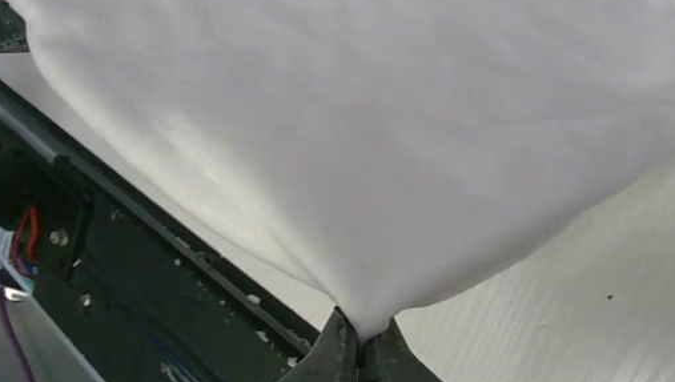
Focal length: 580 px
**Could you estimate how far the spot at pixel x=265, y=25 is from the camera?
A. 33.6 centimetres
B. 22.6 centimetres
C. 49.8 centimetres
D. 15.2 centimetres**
B

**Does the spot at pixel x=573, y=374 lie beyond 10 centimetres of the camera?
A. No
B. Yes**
B

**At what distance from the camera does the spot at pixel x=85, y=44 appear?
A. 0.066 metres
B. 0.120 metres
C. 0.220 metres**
C

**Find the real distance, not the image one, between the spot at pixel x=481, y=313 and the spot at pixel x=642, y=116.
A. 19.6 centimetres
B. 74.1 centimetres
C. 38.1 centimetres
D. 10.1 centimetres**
D

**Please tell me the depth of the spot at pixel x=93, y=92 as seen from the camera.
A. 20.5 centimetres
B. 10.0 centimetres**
A

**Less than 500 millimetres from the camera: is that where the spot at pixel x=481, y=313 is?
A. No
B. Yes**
B

